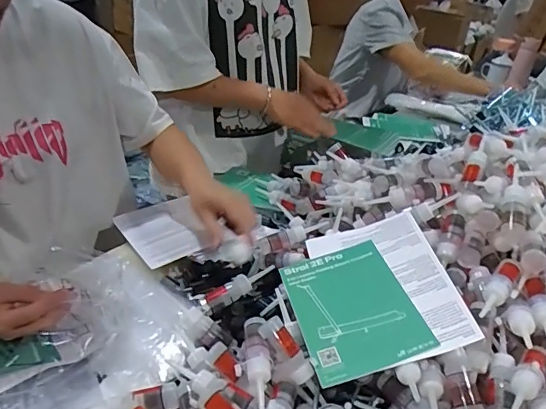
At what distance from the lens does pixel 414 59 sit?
1515mm

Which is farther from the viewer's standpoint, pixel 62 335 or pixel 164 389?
pixel 62 335

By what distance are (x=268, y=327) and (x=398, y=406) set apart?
0.493ft

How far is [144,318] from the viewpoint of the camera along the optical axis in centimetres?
60.7

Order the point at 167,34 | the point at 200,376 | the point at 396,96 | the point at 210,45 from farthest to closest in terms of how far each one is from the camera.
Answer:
the point at 396,96
the point at 210,45
the point at 167,34
the point at 200,376

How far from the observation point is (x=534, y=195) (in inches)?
23.40

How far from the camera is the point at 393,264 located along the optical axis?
579mm

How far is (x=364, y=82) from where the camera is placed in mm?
1607

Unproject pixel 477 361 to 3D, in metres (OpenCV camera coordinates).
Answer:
(0.209, 0.161, 0.492)

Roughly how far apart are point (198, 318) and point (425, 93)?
4.125ft

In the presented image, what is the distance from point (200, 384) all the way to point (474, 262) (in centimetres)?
34.9

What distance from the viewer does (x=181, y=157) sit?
842mm

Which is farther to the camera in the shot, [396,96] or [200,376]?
[396,96]

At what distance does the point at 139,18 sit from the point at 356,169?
0.45 m

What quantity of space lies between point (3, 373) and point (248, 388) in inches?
10.41

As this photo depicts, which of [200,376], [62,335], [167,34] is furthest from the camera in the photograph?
[167,34]

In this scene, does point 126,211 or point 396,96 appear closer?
point 126,211

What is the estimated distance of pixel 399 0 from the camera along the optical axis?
1494mm

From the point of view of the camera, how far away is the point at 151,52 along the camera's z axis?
85.5cm

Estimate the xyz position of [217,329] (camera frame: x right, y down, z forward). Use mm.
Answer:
(-65, 148, 568)

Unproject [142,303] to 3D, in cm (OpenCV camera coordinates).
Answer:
(-16.9, 12.9, 62.3)

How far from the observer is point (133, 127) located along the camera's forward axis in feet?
2.66

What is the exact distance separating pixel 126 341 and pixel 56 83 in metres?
0.44
